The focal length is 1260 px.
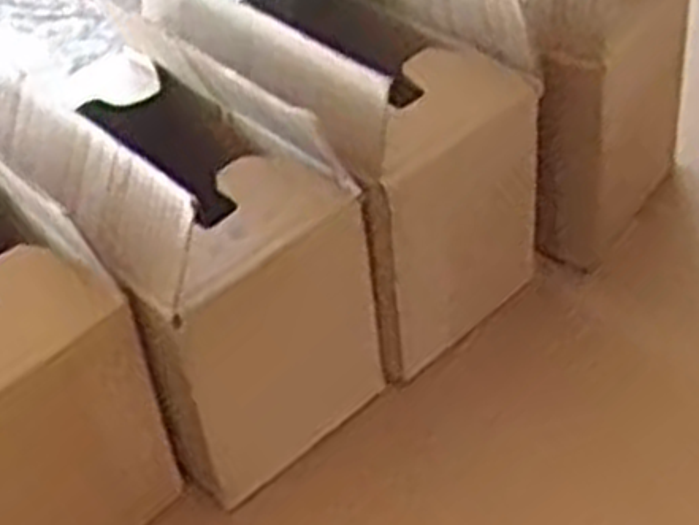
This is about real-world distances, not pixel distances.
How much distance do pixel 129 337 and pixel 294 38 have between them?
0.622ft

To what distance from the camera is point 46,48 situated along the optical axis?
2.703 meters

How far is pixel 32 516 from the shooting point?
675 millimetres

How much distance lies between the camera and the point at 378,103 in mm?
666

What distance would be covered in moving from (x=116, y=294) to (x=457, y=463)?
253 mm

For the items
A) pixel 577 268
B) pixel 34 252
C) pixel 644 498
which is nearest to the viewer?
pixel 34 252

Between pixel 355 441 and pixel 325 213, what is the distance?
164 millimetres

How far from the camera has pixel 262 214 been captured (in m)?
0.684

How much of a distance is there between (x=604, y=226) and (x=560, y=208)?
35mm

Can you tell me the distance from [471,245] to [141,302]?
0.294 metres

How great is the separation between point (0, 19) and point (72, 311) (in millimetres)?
2187

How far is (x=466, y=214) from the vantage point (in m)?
0.861

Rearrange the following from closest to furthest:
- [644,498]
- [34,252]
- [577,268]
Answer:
[34,252]
[644,498]
[577,268]

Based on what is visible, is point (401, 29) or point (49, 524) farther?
point (401, 29)

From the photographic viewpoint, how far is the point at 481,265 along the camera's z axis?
87.9 cm

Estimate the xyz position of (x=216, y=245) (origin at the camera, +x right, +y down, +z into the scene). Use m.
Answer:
(-0.071, -0.009, 0.679)

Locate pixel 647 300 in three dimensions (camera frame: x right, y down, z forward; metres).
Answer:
(0.199, 0.026, 0.842)

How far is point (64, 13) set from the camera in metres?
2.676

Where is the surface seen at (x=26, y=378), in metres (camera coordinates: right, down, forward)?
(-0.160, 0.058, 0.625)

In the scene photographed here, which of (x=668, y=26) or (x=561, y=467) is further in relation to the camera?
(x=668, y=26)

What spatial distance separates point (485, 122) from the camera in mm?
811

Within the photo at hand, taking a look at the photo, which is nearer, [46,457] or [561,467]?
[46,457]

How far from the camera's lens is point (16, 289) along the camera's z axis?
25.44 inches
